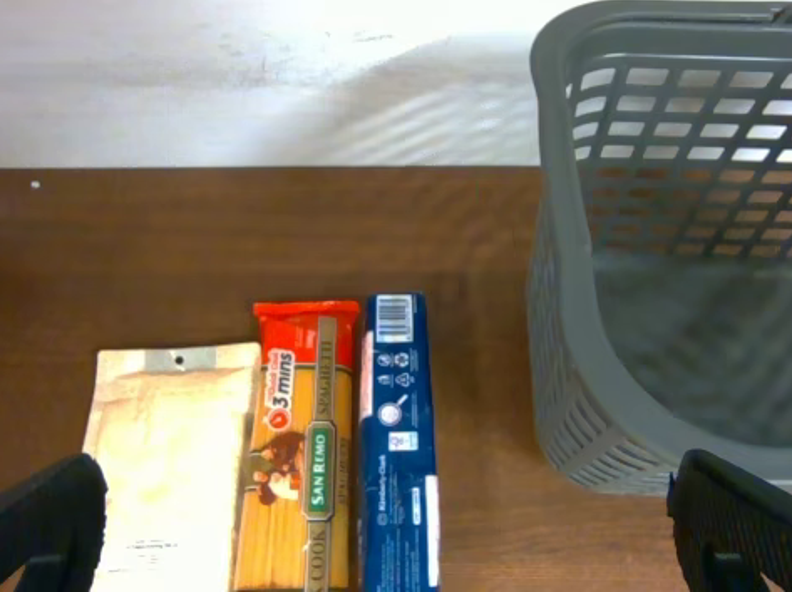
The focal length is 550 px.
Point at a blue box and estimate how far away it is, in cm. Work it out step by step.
Position in the image: (399, 482)
Endpoints: (360, 443), (432, 443)
Apparent span = 432 - 360 = 72 px
True span ~ 5.5 cm
Depth = focal length * true span / apparent span = 550 * 5.5 / 72 = 42.0 cm
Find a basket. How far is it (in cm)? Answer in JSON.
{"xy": [734, 276], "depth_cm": 54.6}
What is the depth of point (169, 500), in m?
0.445
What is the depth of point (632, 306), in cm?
52.8
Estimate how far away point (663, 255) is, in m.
0.549
